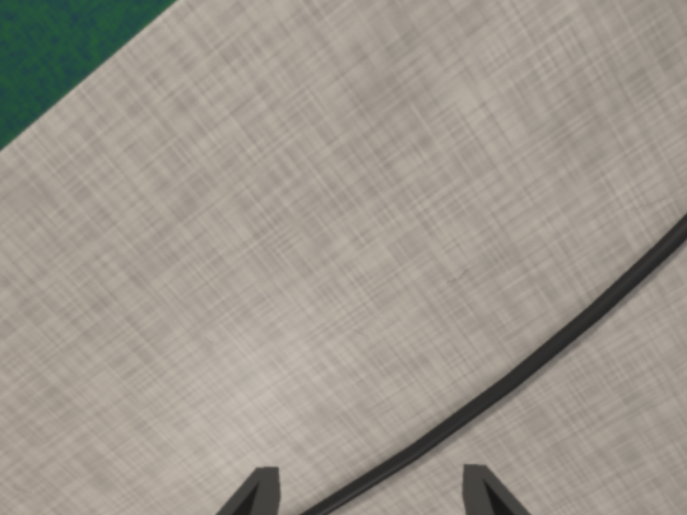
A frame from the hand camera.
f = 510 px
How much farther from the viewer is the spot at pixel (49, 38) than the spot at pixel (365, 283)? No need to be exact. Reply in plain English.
The spot at pixel (49, 38) is 66 centimetres farther back.
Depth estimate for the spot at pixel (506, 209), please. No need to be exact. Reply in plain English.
I'd say 16 centimetres.
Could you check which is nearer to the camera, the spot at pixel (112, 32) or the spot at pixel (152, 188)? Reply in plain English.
The spot at pixel (152, 188) is nearer.
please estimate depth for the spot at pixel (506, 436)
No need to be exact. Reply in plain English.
Looks like 19 centimetres.
